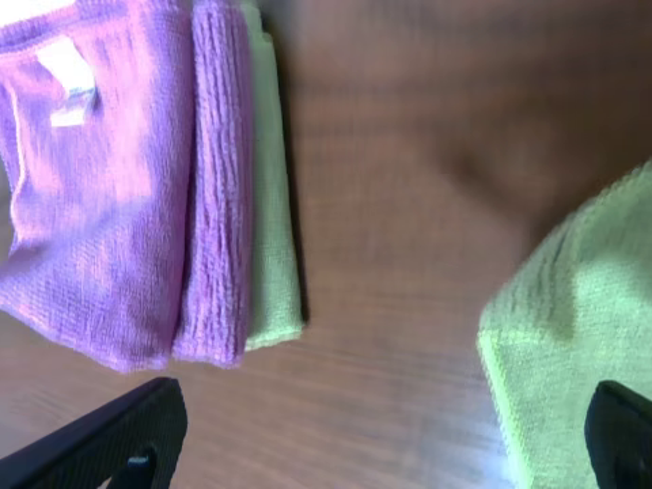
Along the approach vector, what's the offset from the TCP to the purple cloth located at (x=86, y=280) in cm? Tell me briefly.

Estimated 8.5 centimeters.

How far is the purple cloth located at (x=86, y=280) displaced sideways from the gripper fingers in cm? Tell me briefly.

It's 12.1 centimeters left.

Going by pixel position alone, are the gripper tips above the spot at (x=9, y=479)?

Yes.

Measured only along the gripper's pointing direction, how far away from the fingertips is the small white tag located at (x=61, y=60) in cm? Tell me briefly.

Roughly 15.4 centimeters ahead of the tips.

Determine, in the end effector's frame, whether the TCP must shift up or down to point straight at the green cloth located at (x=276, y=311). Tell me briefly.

Shift down.

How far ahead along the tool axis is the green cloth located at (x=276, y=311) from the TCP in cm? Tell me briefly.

Approx. 9.3 centimeters.

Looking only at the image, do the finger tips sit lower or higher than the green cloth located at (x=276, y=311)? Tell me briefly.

The finger tips are lower in the image.

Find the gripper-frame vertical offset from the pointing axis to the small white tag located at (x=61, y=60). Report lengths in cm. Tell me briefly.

A correction of 6.0 centimeters up.

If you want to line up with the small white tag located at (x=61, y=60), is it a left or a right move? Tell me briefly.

Left.

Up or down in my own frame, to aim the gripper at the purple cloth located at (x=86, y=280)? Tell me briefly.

You'd move down.

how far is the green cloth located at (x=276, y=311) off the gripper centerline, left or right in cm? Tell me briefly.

Probably 4.6 centimeters left.

